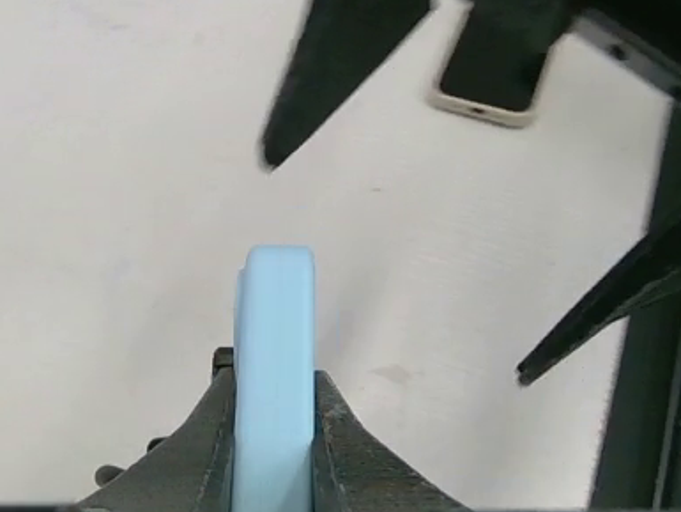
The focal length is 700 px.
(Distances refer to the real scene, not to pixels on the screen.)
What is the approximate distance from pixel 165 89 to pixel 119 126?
0.152ft

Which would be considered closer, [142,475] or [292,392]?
[142,475]

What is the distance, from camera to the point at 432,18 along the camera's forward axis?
0.555 metres

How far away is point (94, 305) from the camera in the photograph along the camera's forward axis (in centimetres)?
41.9

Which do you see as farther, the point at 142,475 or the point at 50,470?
the point at 50,470

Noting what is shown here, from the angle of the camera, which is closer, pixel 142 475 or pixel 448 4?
pixel 142 475

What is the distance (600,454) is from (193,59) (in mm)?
391

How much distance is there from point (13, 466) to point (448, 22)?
1.442ft

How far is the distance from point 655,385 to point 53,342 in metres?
0.351

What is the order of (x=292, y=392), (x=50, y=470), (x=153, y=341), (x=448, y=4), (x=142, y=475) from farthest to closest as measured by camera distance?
(x=448, y=4) > (x=153, y=341) > (x=50, y=470) > (x=292, y=392) > (x=142, y=475)

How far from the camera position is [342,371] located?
1.308 feet

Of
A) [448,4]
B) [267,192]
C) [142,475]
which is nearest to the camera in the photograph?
[142,475]

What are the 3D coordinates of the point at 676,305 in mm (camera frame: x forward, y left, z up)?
(426, -199, -30)

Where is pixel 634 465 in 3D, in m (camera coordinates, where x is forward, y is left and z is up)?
(0.374, -0.156, -0.112)

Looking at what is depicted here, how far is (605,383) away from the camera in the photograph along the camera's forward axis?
39.8cm

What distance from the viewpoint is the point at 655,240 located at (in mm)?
158

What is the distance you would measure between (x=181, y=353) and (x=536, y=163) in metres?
0.265

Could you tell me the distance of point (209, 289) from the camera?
426mm

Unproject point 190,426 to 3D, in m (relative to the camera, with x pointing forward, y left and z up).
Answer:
(0.105, 0.023, -0.026)

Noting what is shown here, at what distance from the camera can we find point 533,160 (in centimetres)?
48.2

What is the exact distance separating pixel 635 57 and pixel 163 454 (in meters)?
0.170

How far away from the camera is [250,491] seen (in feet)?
0.325

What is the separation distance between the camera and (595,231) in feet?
1.485
